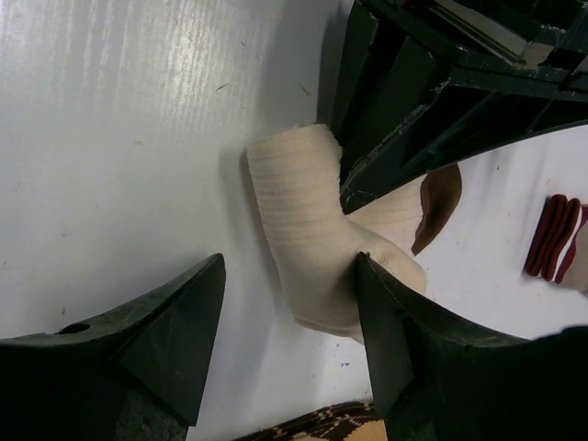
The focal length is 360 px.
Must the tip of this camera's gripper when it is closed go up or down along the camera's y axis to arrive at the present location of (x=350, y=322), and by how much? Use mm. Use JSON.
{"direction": "down", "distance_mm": 26}

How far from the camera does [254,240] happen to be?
16.8cm

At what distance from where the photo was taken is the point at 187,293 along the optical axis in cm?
10.3

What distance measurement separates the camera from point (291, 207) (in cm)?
14.2

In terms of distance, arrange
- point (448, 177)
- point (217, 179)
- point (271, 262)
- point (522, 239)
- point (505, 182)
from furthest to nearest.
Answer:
point (522, 239) > point (505, 182) > point (448, 177) > point (271, 262) > point (217, 179)

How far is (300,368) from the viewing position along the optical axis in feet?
0.65

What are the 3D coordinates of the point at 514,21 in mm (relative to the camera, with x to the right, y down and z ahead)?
(51, -47, 86)

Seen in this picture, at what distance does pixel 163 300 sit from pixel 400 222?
0.396 feet

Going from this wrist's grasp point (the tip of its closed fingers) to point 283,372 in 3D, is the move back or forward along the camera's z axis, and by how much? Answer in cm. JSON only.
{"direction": "forward", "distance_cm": 4.4}

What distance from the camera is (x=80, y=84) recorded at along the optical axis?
122 mm

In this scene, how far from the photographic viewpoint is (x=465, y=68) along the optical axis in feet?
0.32

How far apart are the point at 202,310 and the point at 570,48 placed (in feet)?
0.43

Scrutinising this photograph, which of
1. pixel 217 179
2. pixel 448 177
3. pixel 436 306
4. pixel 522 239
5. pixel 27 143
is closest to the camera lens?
pixel 436 306

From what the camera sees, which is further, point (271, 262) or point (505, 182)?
point (505, 182)

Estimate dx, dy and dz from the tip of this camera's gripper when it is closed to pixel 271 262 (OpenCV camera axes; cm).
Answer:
(-0.9, 0.3, 2.6)

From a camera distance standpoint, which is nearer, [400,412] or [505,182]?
[400,412]

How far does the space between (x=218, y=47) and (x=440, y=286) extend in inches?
7.98

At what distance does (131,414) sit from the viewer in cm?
7.1

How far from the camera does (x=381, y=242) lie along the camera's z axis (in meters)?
0.16

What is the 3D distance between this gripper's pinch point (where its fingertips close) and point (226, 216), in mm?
35

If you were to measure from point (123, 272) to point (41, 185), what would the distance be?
0.04 m

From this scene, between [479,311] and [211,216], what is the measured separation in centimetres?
23.0

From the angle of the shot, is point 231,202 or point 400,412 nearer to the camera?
point 400,412

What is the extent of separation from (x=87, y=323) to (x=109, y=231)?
6.4cm

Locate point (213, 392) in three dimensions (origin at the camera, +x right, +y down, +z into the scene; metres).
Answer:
(-0.042, 0.084, 0.173)

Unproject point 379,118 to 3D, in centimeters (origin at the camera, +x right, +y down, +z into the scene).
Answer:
(2.7, -3.5, 12.5)

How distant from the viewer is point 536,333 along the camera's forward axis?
1.120 feet
